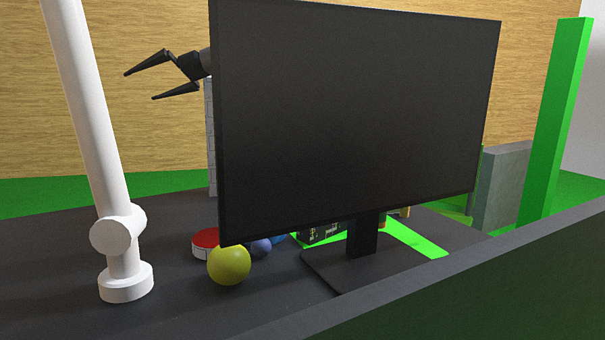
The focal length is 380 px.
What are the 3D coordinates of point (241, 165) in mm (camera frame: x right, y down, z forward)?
(-87, -6, 539)

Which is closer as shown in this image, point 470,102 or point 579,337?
point 579,337

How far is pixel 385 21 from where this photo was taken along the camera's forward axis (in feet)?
1.945

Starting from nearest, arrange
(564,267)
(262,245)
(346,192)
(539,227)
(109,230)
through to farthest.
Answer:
(539,227)
(564,267)
(109,230)
(346,192)
(262,245)

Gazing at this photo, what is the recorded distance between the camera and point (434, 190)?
75.7 centimetres

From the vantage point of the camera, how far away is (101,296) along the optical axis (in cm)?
59.2

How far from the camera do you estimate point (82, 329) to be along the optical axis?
20.99 inches

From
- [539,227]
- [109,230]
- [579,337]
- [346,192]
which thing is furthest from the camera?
[346,192]

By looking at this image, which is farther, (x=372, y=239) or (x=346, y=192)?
(x=372, y=239)

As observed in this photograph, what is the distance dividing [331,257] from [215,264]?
0.223 m

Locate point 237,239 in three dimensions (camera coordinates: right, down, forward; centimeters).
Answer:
(-9.8, 10.5, 56.8)

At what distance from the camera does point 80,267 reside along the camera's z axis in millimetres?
685

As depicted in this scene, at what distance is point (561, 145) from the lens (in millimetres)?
2135

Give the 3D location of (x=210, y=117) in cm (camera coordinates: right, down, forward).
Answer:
(-23.8, -13.5, 97.3)

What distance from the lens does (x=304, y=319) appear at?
0.681 feet

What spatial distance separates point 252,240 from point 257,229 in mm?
19

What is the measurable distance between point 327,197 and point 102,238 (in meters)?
0.349

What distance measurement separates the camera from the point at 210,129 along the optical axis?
0.982 metres

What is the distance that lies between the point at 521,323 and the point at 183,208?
0.794 m

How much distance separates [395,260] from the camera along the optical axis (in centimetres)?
71.3

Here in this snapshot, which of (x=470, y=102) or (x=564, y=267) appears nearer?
(x=564, y=267)

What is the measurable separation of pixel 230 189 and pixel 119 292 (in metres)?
0.242

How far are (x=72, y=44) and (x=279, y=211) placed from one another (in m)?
0.363
